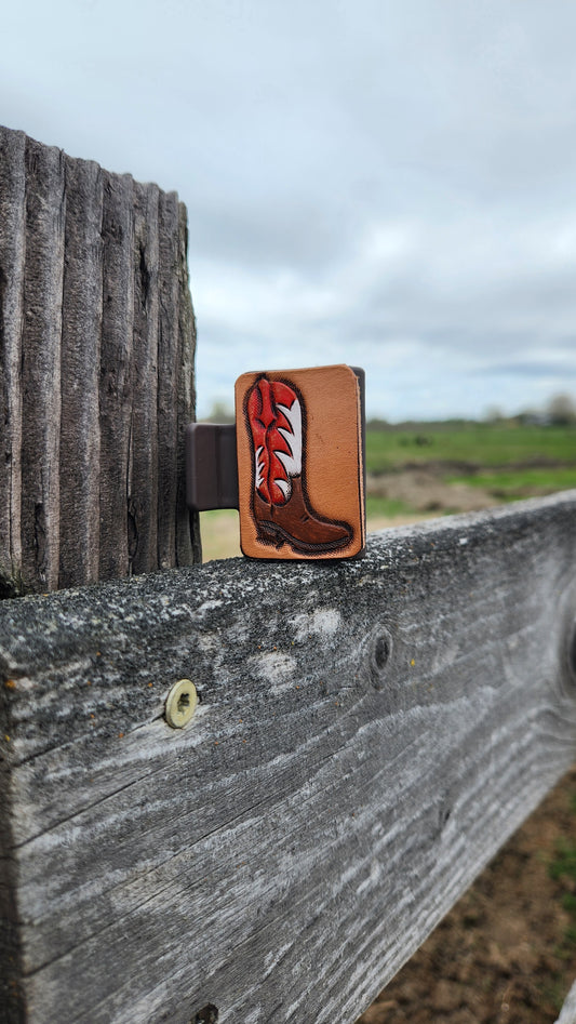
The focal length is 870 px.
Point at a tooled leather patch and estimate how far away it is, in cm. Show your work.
Pixel: (289, 478)
Edges: (267, 374), (304, 556)
Apparent span = sqrt((304 - 267)^2 + (556 - 374)^2) = 186 px
True span: about 5.8 cm
Distance from the camera = focal length * true span / apparent span = 870 * 5.8 / 186 = 27.1 cm
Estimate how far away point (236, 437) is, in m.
0.279
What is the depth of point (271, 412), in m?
0.270
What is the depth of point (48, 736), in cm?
19.6
